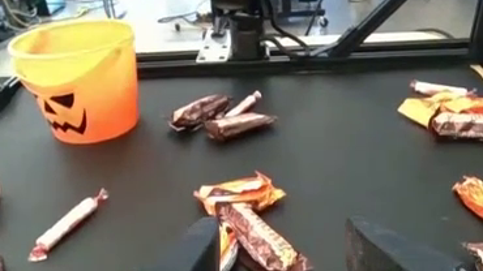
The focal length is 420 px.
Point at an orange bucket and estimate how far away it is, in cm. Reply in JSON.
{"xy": [73, 55], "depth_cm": 44.2}
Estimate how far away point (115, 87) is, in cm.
49.2
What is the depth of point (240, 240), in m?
0.334
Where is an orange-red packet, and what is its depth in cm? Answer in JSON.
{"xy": [482, 196], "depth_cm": 36.8}
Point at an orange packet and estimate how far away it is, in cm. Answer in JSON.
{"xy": [253, 190], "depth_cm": 38.5}
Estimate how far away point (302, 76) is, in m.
0.646
